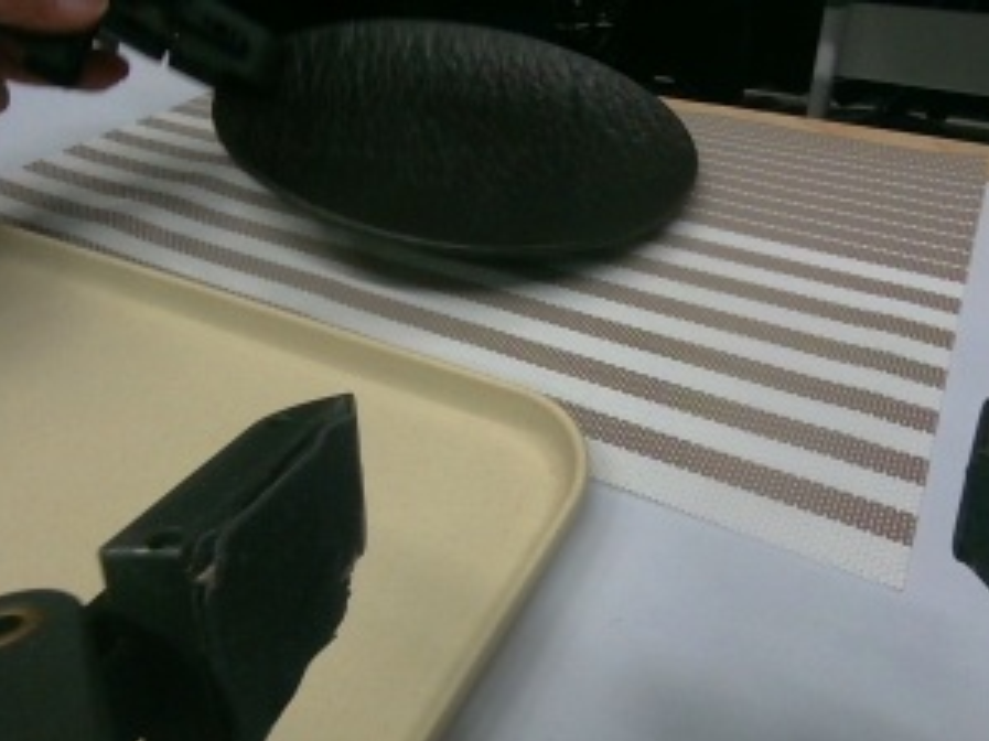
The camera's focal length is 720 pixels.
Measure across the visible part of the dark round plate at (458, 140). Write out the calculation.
Physical size ≈ 20.5 cm
Opposite edges: (215, 120), (697, 157)
Size in the image = sqrt((697 - 215)^2 + (157 - 120)^2) = 483 px
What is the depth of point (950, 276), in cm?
27.8
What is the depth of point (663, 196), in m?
0.294
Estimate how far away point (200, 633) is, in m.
0.060
